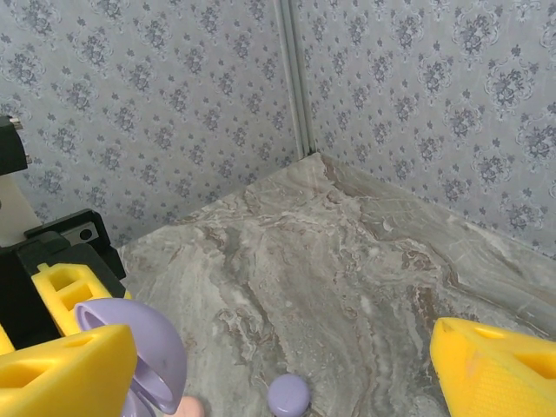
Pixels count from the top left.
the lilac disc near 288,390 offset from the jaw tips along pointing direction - 195 mm.
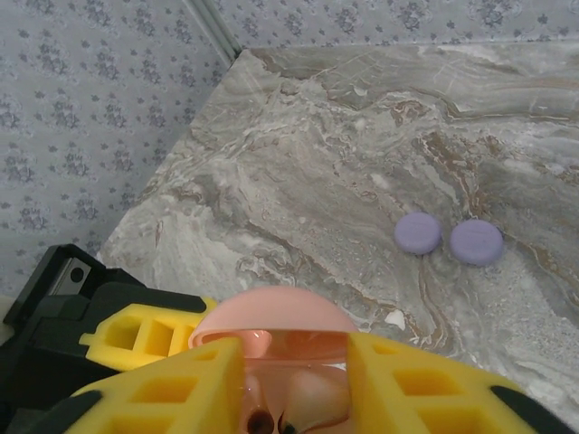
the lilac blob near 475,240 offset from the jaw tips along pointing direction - 241 mm.
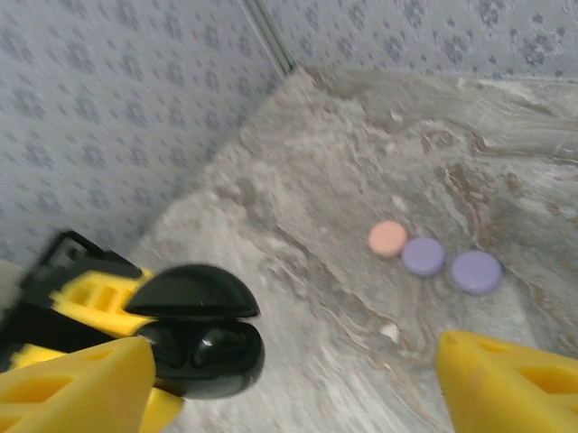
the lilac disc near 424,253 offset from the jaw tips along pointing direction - 285 mm.
